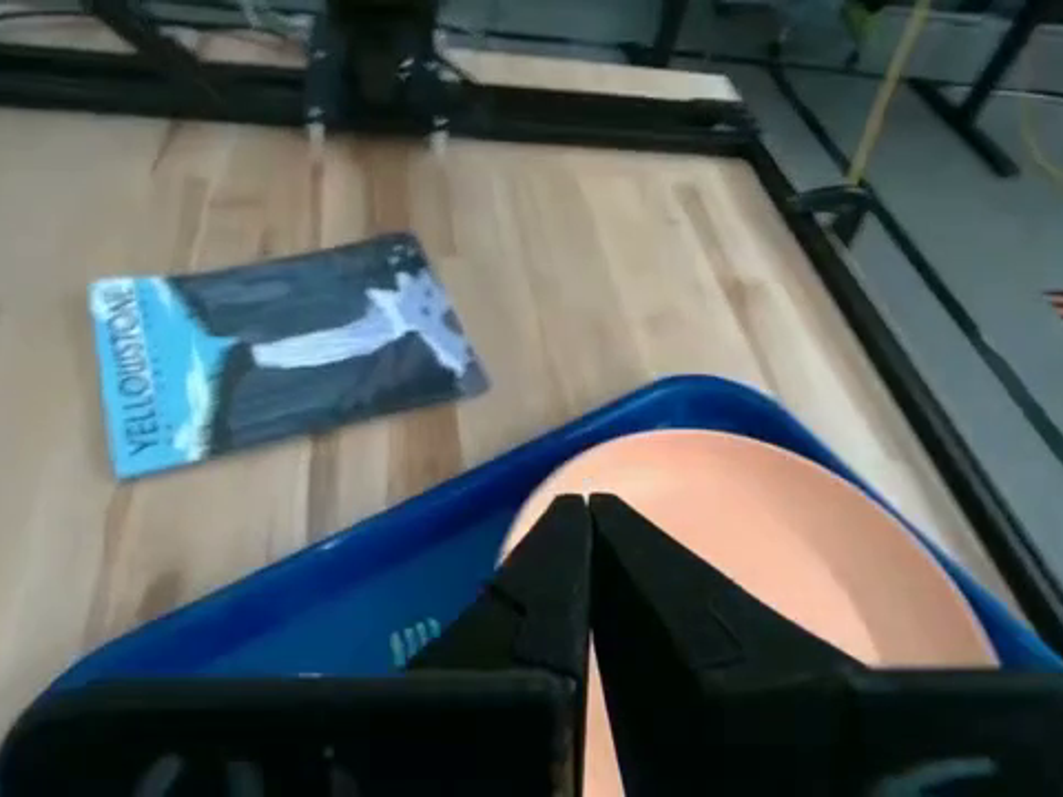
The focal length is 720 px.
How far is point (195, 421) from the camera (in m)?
0.406
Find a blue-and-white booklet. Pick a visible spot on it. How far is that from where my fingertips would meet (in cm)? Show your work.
Where the fingertips would meet: pixel (597, 520), depth: about 10.9 cm
Blue-and-white booklet: pixel (273, 350), depth: about 45.1 cm
Forward = object depth - fingertip depth = 45.1 - 10.9 = 34.2 cm
Right of the fingertips: about -17.1 cm
Down from the fingertips: about -4.8 cm
Total distance = sqrt(forward^2 + right^2 + down^2) = sqrt(34.2^2 + (-17.1)^2 + (-4.8)^2) = 38.5 cm
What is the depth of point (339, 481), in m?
0.403
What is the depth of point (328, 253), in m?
0.516
